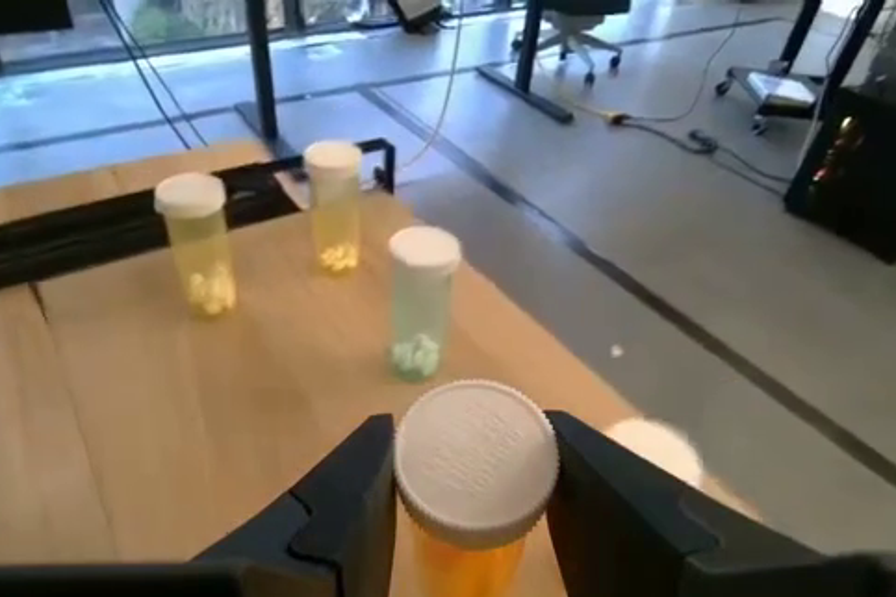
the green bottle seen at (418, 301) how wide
23 millimetres.
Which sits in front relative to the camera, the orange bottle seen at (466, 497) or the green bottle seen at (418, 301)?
The orange bottle.
